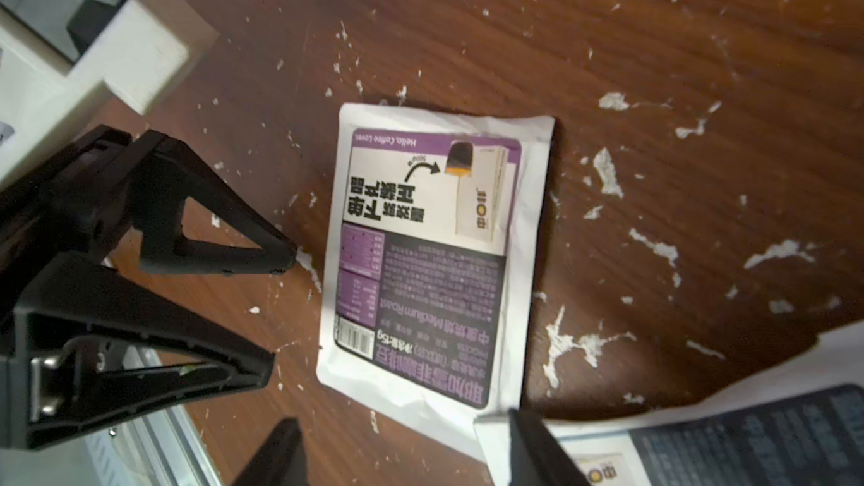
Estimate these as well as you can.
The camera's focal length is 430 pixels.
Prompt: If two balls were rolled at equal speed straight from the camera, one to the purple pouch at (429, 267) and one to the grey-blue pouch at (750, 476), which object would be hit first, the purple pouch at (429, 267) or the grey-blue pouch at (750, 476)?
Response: The grey-blue pouch

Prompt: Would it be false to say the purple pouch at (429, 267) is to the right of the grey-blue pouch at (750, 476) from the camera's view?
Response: Yes

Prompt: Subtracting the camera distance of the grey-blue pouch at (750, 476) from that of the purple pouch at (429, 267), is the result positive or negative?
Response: Positive

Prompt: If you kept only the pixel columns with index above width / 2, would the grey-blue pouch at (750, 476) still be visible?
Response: Yes

